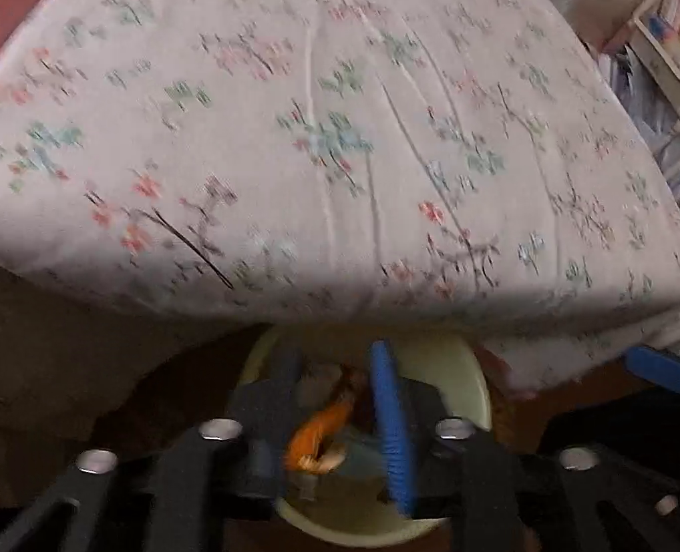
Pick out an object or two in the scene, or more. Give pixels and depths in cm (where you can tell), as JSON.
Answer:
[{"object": "pale yellow bin", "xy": [467, 386], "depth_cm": 35.8}, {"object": "orange wrapper", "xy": [317, 434]}, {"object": "floral mattress", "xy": [334, 113], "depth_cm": 18.5}]

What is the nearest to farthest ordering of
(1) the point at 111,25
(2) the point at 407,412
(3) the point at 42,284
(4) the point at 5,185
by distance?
(2) the point at 407,412, (4) the point at 5,185, (3) the point at 42,284, (1) the point at 111,25

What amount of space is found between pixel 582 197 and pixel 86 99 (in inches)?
10.89

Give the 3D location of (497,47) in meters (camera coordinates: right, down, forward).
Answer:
(0.130, -0.182, 0.279)

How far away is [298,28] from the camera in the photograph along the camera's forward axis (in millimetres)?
210

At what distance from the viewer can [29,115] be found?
0.435 ft

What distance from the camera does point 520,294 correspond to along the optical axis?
181 millimetres

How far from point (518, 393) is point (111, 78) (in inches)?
18.15

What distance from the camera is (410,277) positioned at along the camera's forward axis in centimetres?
16.4

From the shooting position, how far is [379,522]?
304 millimetres

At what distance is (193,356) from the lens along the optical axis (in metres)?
0.411

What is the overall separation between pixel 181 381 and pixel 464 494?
40.0cm

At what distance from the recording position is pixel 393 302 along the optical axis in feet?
0.558

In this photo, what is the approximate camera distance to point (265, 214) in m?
0.150

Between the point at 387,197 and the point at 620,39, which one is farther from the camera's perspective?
the point at 620,39

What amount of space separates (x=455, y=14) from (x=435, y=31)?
0.176 feet

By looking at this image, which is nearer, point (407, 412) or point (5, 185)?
point (407, 412)

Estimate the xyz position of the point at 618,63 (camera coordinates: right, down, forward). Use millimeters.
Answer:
(687, -504, 735)
